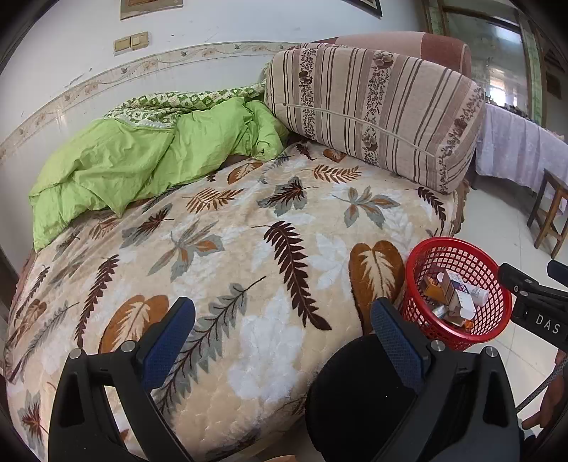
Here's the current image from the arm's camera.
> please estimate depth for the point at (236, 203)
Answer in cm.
It's about 50.4 centimeters away.
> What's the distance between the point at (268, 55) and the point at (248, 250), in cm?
Looks like 122.3 centimeters.
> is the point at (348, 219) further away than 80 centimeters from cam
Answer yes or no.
No
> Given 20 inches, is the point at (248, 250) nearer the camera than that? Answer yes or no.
Yes
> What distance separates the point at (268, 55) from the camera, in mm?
It's about 945 millimeters away.
